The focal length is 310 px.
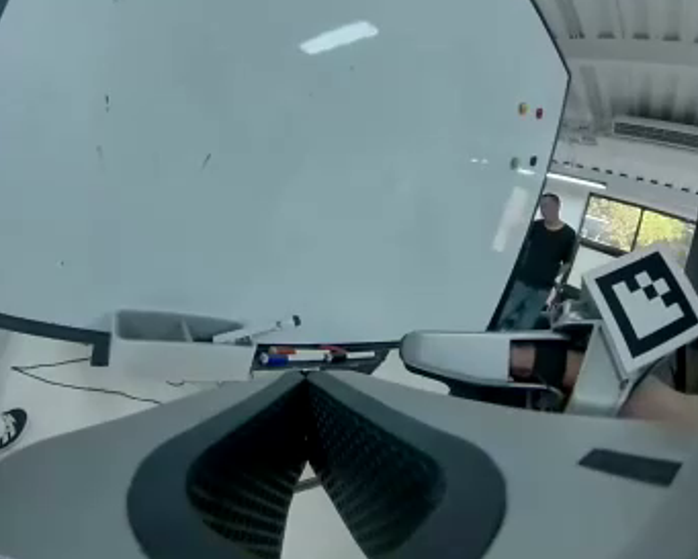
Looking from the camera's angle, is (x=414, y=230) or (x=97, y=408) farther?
(x=97, y=408)

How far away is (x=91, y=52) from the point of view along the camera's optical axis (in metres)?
0.179

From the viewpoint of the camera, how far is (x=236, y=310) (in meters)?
0.399

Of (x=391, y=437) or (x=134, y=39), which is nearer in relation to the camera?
(x=391, y=437)

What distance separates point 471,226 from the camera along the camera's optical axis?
26.34 inches

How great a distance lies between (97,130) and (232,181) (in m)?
0.154

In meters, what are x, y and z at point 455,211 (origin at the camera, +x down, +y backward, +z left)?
(-0.132, -0.606, -0.218)

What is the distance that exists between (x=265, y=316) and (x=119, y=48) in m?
0.372

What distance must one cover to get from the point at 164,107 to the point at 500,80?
64.7 centimetres

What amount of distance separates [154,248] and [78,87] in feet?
0.613

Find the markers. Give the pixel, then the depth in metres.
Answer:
[320, 357], 0.505 metres

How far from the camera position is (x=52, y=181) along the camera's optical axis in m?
0.210

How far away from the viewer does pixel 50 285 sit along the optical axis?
0.248 m

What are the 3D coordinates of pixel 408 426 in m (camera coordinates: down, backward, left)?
(0.037, -0.076, -0.015)

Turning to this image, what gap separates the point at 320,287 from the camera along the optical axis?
1.543 feet

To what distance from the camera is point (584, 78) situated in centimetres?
233.2

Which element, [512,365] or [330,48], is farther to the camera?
[330,48]

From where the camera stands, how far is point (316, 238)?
42.6 centimetres
